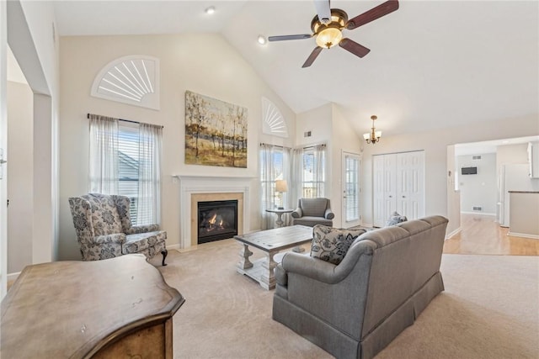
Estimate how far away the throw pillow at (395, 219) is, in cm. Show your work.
Opposite edges: (386, 224), (407, 217)
True size ~ 22.1 cm
Size in the image = sqrt((407 - 386)**2 + (224 - 217)**2) = 22 px
Focal length ~ 230 px
Distance = focal length * true size / size in the image = 230 * 22.1 / 22 = 231.0 cm
